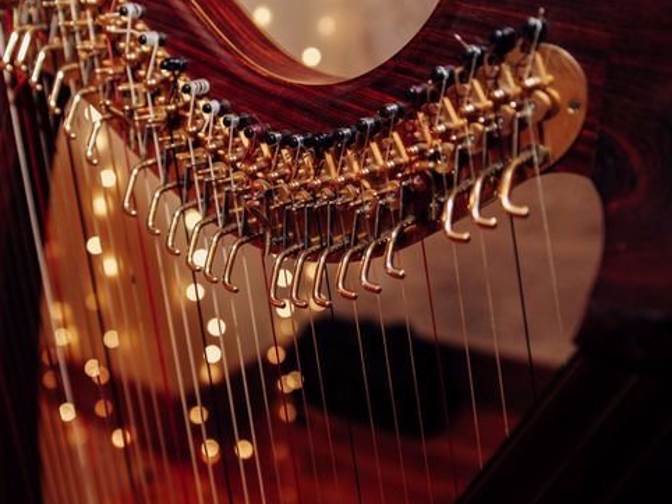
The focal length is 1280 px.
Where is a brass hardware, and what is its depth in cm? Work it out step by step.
Location: (275, 275)
Edge pixels: (271, 305), (292, 245)
Apparent size = sqrt((292 - 271)^2 + (305 - 245)^2) = 64 px
True size: about 2.9 cm
Depth = focal length * true size / apparent size = 1280 * 2.9 / 64 = 58.0 cm
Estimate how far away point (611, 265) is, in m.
0.442
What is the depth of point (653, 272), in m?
0.432
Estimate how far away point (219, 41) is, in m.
0.599
